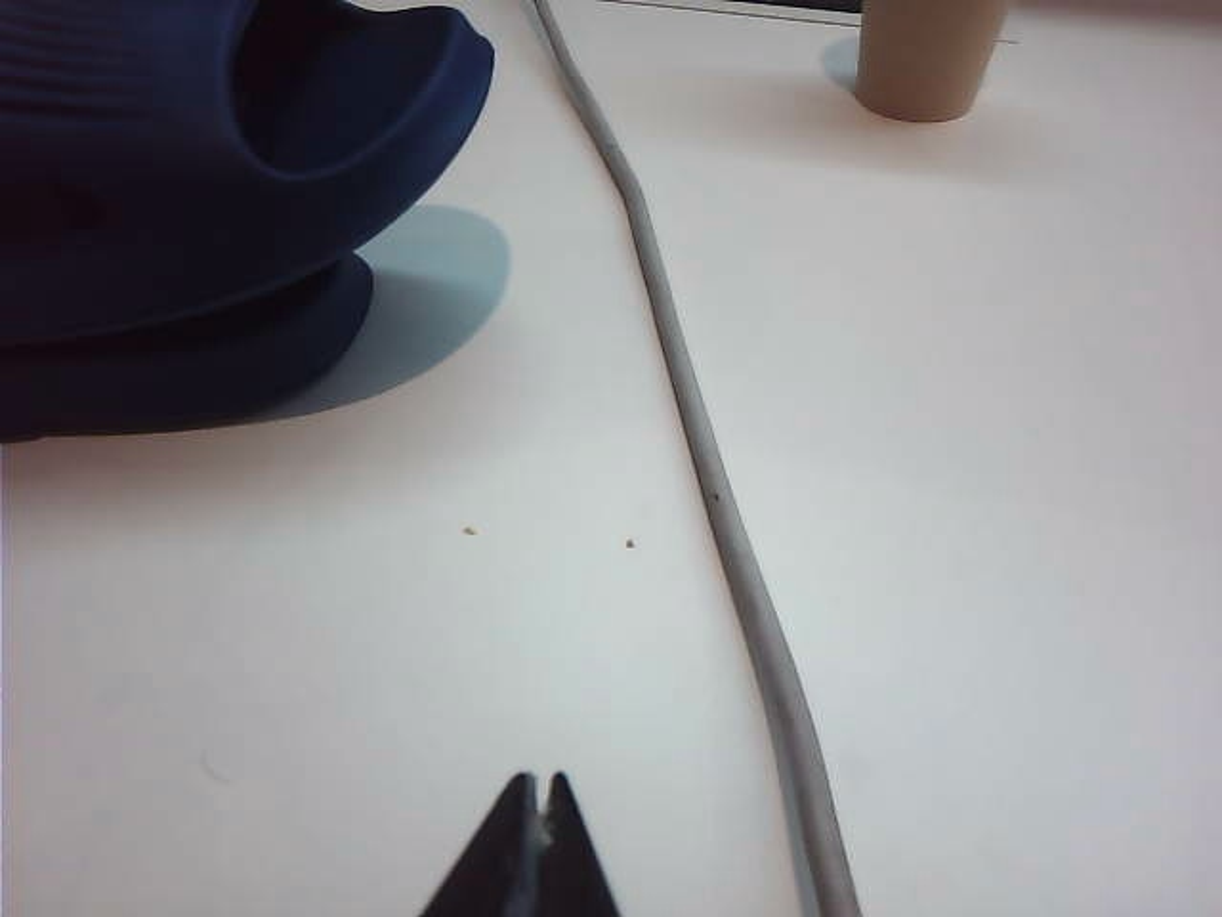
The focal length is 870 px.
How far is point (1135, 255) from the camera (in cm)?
31.3
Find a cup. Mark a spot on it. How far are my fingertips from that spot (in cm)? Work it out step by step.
Where the fingertips would meet: pixel (540, 793), depth ≈ 9.6 cm
Cup: pixel (927, 48), depth ≈ 36.2 cm
Forward = object depth - fingertip depth = 36.2 - 9.6 = 26.6 cm
Right of the fingertips ≈ 13.5 cm
Down from the fingertips ≈ -20.6 cm
Distance = √(forward² + right² + down²) = √(26.6² + 13.5² + (-20.6)²) = 36.3 cm
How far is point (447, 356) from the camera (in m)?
0.276
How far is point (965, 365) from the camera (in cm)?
27.1
